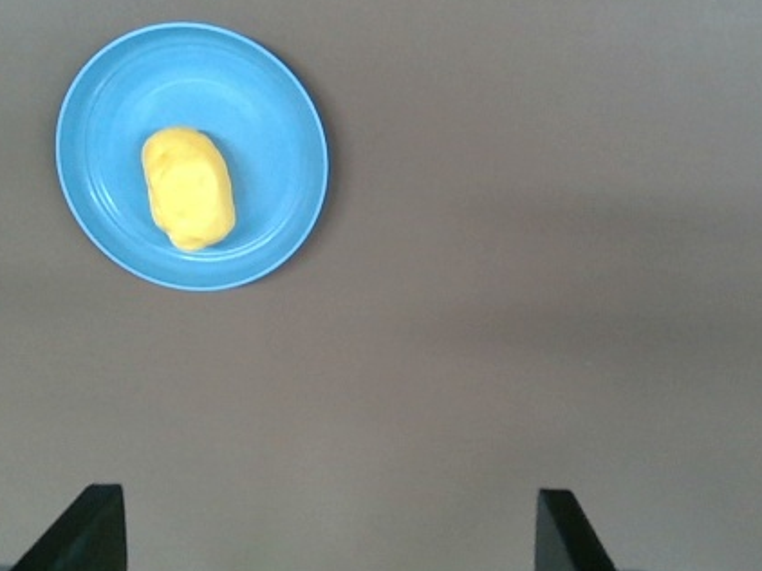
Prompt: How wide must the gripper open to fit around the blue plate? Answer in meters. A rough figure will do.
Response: 0.20 meters.

